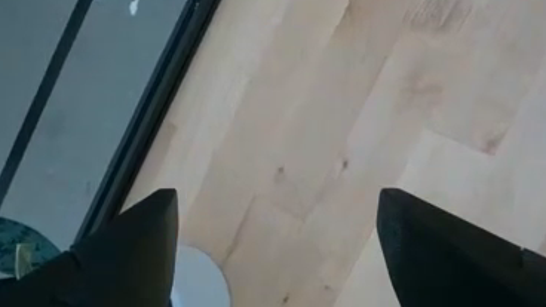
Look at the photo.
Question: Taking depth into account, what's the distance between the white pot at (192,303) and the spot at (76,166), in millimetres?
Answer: Around 1417mm.

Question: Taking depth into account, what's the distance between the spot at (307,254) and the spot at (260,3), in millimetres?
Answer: Around 213mm.

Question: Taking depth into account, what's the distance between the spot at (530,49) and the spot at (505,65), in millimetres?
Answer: Around 18mm.

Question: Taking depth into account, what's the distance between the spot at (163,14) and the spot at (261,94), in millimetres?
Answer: Around 1216mm.

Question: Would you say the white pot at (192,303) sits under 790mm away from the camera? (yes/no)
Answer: Yes.

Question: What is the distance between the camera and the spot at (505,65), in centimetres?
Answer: It's 33.2cm away.

